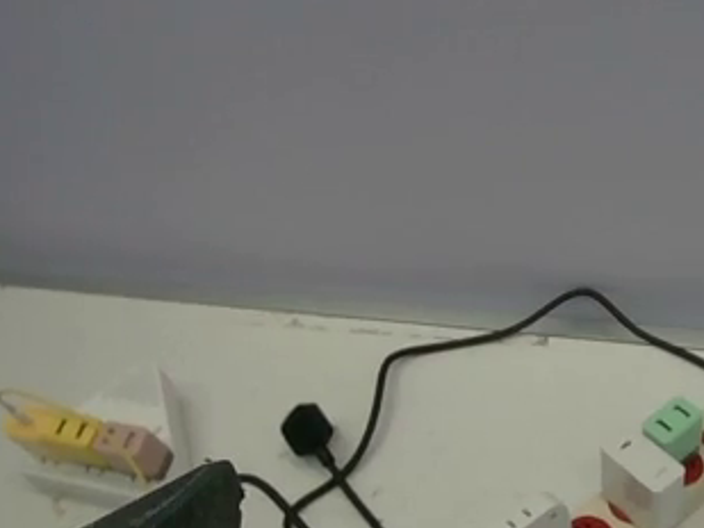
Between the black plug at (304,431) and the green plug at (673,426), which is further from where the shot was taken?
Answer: black plug
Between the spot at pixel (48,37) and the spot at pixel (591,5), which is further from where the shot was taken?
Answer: spot at pixel (48,37)
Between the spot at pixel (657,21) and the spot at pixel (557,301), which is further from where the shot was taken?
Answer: spot at pixel (557,301)
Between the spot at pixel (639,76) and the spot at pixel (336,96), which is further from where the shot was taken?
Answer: spot at pixel (336,96)
